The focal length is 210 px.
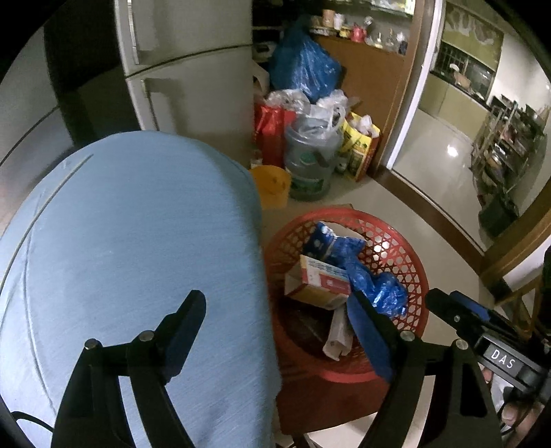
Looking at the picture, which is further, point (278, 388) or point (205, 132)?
point (205, 132)

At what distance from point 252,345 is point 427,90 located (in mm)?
3764

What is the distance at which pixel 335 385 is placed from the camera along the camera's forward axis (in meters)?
0.280

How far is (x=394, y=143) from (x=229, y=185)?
4.078 ft

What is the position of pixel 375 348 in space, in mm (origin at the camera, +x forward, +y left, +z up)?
(73, -43, -48)

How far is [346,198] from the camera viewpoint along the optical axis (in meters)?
1.075

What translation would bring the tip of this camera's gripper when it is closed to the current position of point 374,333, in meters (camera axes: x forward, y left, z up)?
(-0.055, -0.043, -0.007)

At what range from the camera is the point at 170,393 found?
0.128 metres

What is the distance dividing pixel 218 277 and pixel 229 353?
0.071 m

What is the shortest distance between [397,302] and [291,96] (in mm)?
999

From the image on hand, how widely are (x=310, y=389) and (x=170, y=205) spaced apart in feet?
1.142

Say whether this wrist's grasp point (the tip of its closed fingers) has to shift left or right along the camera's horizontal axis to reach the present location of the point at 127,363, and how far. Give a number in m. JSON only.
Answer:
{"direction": "left", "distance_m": 0.051}

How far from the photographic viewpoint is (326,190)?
3.436 ft

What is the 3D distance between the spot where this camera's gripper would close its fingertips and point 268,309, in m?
0.059

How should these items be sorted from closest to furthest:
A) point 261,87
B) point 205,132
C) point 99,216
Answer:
point 99,216
point 205,132
point 261,87

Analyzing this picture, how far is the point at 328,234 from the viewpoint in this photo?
0.298 m

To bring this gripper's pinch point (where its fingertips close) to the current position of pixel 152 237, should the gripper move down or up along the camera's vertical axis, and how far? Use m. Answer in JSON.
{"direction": "up", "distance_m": 0.033}

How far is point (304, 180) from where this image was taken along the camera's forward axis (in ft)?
3.084

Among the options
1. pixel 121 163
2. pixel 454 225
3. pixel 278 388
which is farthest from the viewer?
pixel 454 225

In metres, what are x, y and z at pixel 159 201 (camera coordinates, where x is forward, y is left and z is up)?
(0.246, 0.151, 0.045)

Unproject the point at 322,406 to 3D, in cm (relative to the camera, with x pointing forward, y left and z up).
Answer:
(25.9, -7.9, -28.0)

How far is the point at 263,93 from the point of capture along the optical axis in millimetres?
897

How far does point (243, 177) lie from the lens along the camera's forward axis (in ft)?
1.000

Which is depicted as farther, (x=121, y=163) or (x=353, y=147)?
(x=353, y=147)

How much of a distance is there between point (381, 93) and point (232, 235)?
3.626ft

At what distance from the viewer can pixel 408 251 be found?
10.98 inches

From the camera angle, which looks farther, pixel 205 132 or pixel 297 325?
pixel 205 132
